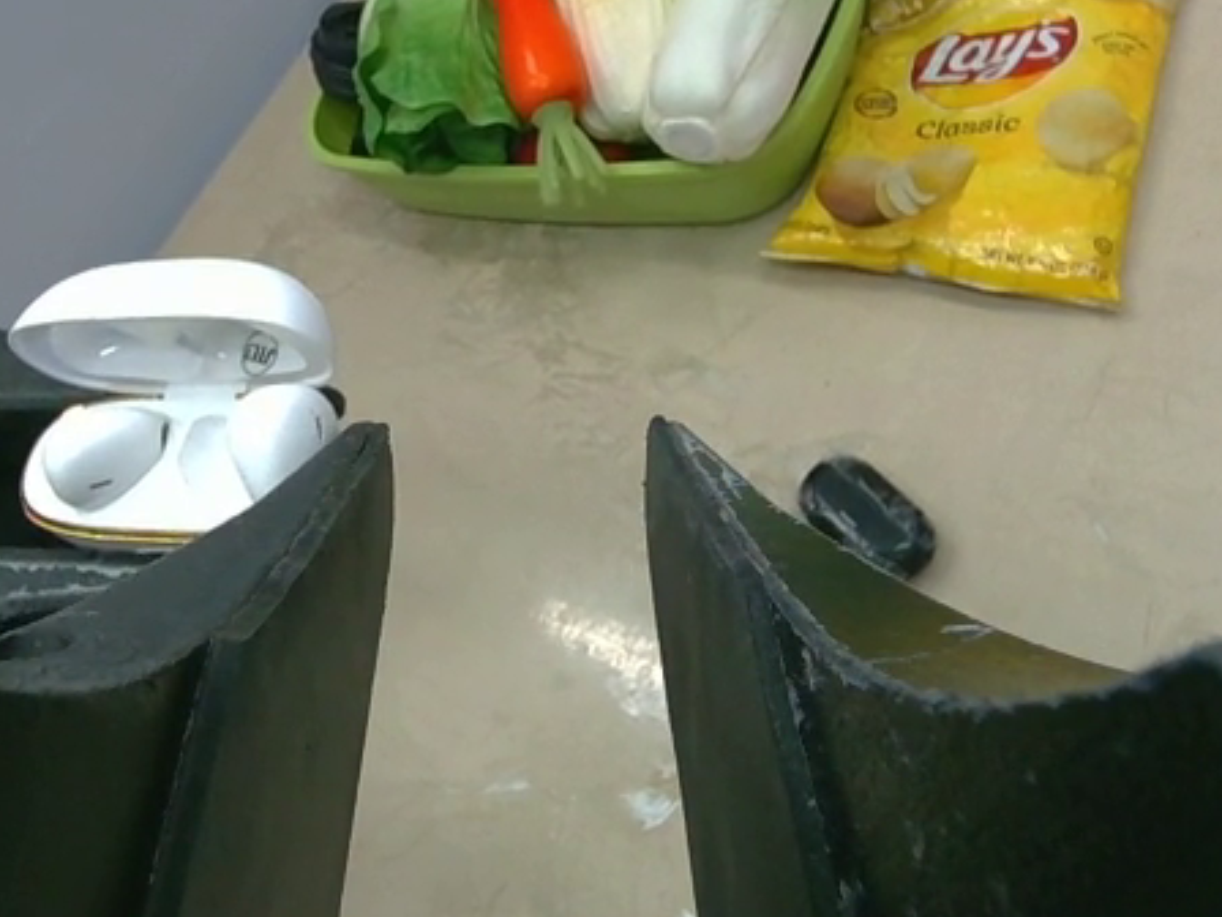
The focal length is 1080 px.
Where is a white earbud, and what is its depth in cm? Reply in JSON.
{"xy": [107, 446], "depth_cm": 15.6}
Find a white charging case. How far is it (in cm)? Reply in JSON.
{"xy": [175, 337], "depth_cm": 15.6}
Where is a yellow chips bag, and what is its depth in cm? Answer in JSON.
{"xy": [980, 159], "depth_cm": 53.9}
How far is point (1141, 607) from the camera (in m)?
0.43
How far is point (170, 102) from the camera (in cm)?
86.2
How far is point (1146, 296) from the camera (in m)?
0.49
